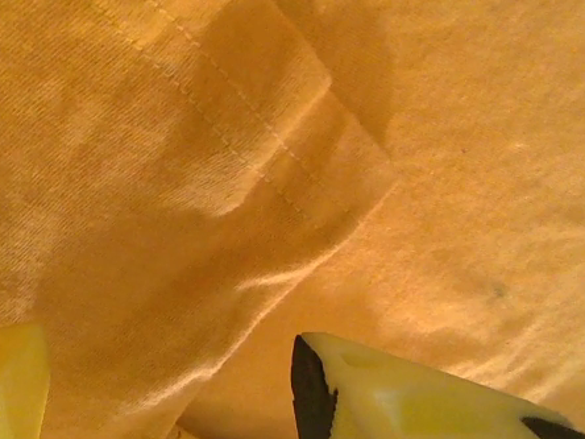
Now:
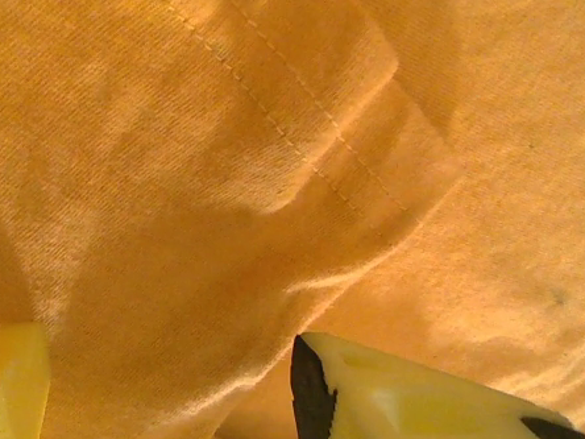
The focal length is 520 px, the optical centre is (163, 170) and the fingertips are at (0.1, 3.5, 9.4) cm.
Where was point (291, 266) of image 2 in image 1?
[242, 265]
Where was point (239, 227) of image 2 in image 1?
[192, 229]
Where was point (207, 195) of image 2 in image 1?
[161, 200]
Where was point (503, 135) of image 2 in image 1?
[438, 141]
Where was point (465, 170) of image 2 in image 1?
[403, 174]
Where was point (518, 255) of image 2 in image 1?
[458, 251]
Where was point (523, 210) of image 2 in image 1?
[460, 209]
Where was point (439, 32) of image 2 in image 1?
[372, 48]
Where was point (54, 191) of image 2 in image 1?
[17, 198]
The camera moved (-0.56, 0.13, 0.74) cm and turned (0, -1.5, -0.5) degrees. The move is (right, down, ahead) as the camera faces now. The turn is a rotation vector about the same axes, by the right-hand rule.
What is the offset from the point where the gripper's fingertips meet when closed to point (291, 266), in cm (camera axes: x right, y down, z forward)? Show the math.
Same point in image 1: (242, 265)
Lens distortion: small
With the camera's turn undone = (242, 265) rotated by (0, 1.5, 0.5) degrees = (255, 266)
Parallax in x = 255 - 291 = -36 px
Pixels from centre = 255 - 163 = 92 px
Depth = (focal length · move right - pixels from centre · move ahead) / parallax = (520 · (-0.56) - 92 · 0.74) / (-36) = (-291.2 - 68.08) / (-36) = -359.28 / (-36) = 10.0 cm
Right of the camera = (x - centre x) · depth / focal length = (291 - 163) · 10.0 / 520 = 2.5 cm
Down from the camera = (y - centre y) · depth / focal length = (266 - 170) · 10.0 / 520 = 1.8 cm
Offset = (right, down, depth) - fingertips = (2.5, 1.8, 10.0) - (0.1, 3.5, 9.4) = (2.4, -1.7, 0.6) cm
Would the fingertips close on that exact spot? maybe
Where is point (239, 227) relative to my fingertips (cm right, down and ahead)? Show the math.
Same point in image 1: (192, 229)
Lens distortion: small
With the camera's turn undone = (192, 229) rotated by (0, 1.5, 0.5) degrees = (205, 229)
Parallax in x = 205 - 239 = -34 px
Pixels from centre = 205 - 163 = 42 px
Depth = (focal length · move right - pixels from centre · move ahead) / parallax = (520 · (-0.56) - 42 · 0.74) / (-34) = (-291.2 - 31.08) / (-34) = -322.28 / (-34) = 9.5 cm
Right of the camera = (x - centre x) · depth / focal length = (239 - 163) · 9.5 / 520 = 1.4 cm
Down from the camera = (y - centre y) · depth / focal length = (227 - 170) · 9.5 / 520 = 1.0 cm
Offset = (right, down, depth) - fingertips = (1.4, 1.0, 9.5) - (0.1, 3.5, 9.4) = (1.3, -2.5, 0.1) cm
Would the fingertips close on that exact spot? no
